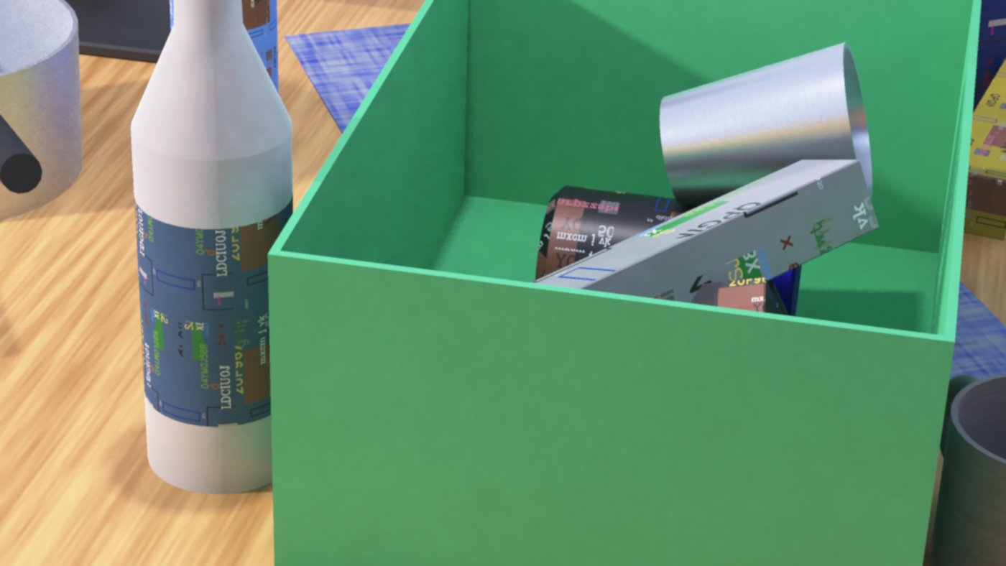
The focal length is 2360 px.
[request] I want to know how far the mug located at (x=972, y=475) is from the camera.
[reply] 108.6 centimeters
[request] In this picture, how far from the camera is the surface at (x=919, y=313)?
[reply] 134.9 centimeters
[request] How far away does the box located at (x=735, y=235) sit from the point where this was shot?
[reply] 111.6 centimeters
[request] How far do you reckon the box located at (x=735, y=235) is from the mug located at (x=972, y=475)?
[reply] 15.7 centimeters
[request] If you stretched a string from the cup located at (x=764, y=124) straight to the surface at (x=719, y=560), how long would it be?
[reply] 26.2 centimeters
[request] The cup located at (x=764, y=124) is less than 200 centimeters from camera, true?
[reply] yep
